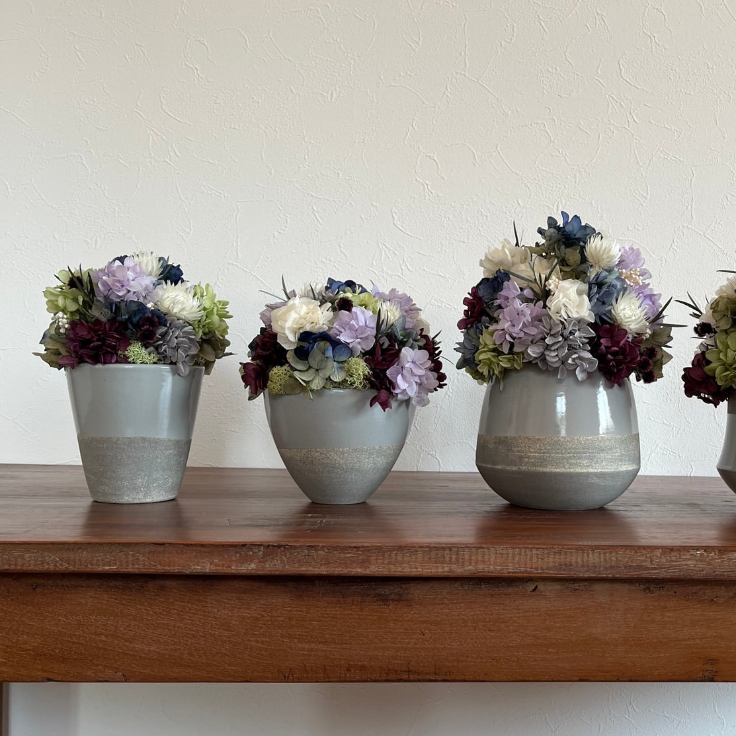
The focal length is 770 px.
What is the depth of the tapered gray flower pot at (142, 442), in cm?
74.8
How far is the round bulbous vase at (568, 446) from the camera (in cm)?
76.7
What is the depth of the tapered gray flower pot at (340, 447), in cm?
75.2
